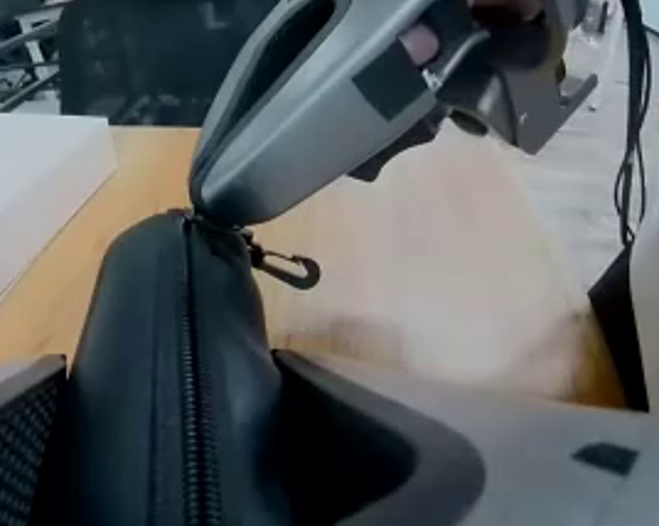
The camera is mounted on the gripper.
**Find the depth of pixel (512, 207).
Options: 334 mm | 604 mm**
334 mm

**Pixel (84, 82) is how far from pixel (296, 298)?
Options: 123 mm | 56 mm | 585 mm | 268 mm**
585 mm

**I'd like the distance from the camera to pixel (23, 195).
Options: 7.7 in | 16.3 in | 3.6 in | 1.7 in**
7.7 in

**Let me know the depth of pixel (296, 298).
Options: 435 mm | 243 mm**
243 mm

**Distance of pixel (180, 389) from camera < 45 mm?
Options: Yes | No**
No

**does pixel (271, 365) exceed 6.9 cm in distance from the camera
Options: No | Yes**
Yes

